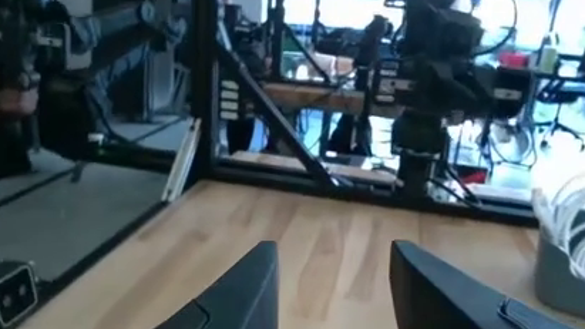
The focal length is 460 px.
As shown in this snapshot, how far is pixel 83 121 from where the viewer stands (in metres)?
0.863

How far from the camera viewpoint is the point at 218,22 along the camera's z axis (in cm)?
75.4

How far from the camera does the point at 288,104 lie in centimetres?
183.1

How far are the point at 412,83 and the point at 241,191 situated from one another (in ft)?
1.224

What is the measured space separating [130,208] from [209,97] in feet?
0.738

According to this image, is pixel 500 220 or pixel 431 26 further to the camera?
pixel 500 220

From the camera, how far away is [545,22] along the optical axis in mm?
4162

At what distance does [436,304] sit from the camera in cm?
8.4

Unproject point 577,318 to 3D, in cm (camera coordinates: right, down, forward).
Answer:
(31.4, 16.9, 49.3)

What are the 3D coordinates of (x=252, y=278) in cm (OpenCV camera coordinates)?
(-0.7, 2.1, 8.5)

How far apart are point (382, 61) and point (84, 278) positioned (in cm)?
40.2

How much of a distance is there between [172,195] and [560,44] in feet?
14.663

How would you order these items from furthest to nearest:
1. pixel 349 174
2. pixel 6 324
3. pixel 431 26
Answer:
pixel 349 174 > pixel 431 26 > pixel 6 324

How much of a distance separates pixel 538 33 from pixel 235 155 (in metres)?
4.181

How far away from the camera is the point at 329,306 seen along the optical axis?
0.488 meters

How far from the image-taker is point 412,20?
562 mm

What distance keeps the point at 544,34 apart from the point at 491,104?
4349mm

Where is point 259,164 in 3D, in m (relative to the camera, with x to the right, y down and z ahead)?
(-0.060, 0.001, 0.862)

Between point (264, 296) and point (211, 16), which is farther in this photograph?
point (211, 16)

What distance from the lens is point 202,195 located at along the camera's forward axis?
75.7 cm

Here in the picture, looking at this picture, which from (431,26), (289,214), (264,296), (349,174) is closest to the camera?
(264,296)

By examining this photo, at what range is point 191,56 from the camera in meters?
0.765

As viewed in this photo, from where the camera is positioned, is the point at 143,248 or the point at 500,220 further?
the point at 500,220
